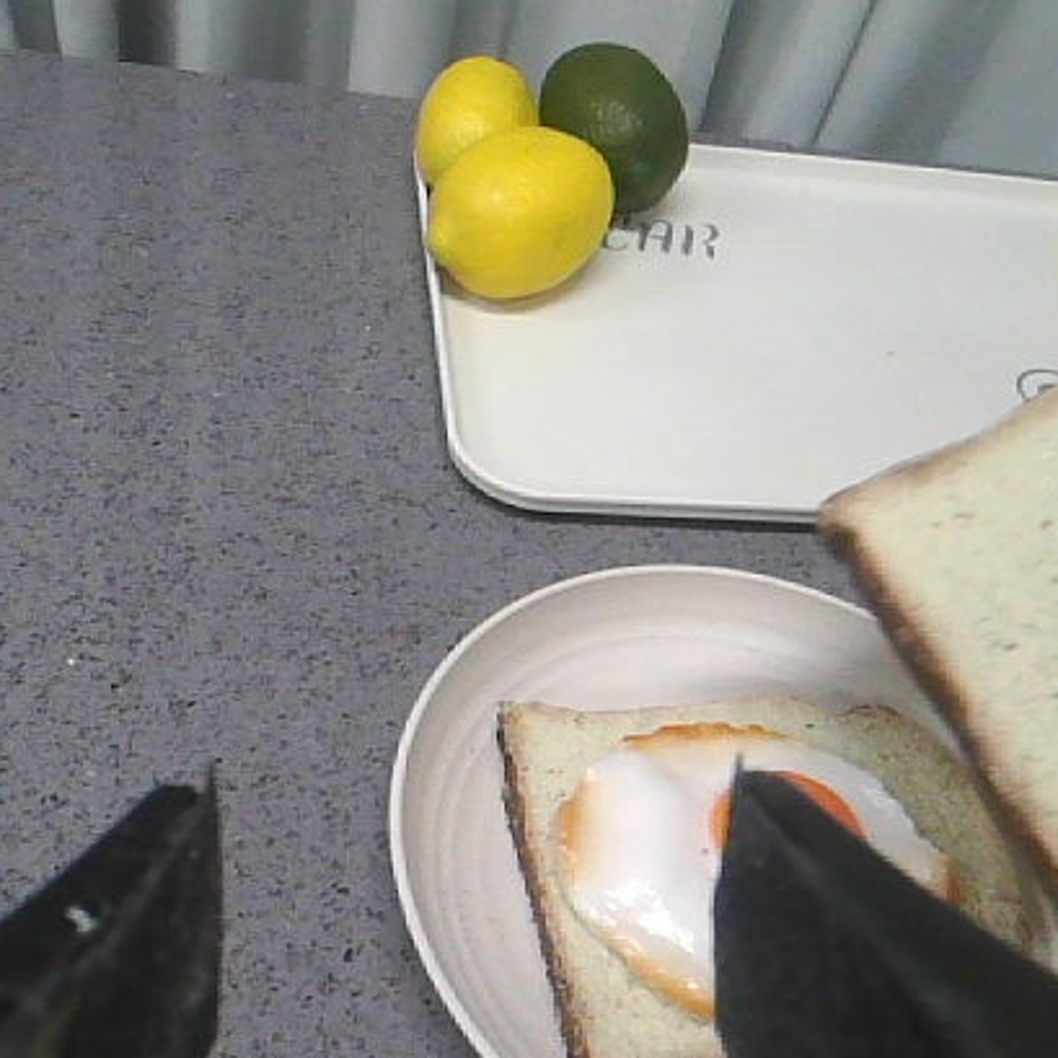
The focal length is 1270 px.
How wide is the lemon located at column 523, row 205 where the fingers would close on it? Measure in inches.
Roughly 2.9 in.
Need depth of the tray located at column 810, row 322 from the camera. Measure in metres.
It's roughly 0.562 m from the lens.
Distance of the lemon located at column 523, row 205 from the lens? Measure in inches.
Approximately 19.5 in.
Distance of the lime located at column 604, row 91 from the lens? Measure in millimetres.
That's 549 mm.
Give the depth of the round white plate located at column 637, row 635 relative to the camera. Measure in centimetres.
Maybe 40.1 cm.
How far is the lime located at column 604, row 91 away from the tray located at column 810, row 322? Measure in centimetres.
13.5 cm or so.
